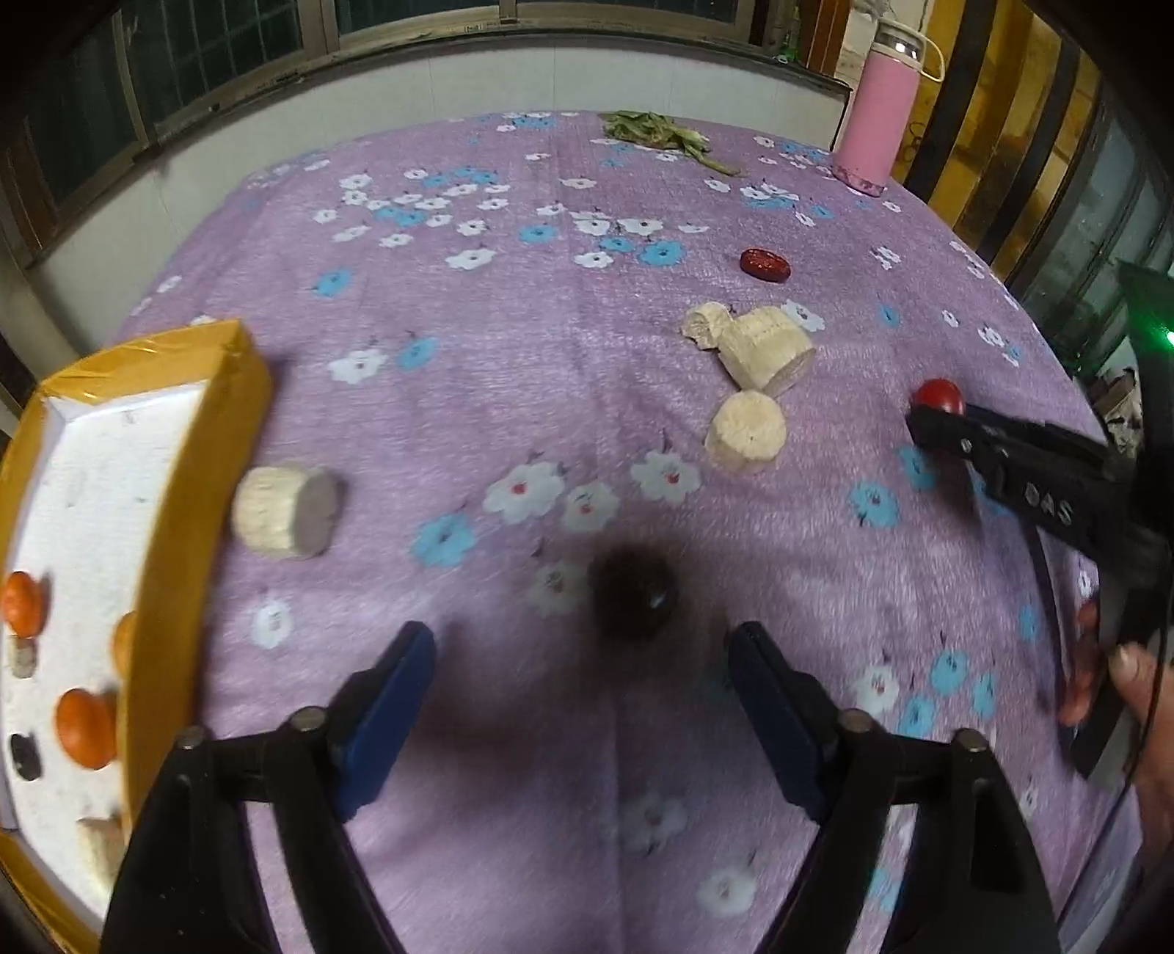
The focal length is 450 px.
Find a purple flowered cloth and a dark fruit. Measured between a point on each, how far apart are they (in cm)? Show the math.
Purple flowered cloth: at (462, 303), depth ≈ 19.6 cm
Dark fruit: at (633, 584), depth ≈ 12.5 cm
Offset across the image ≈ 13.9 cm
Depth offset = 19.6 − 12.5 = 7.1 cm
Distance = √(offset across the image² + depth offset²) = √(13.9² + 7.1²) = 15.6 cm
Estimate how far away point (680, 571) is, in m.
0.139
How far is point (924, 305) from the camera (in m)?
0.234
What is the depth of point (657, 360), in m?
0.180
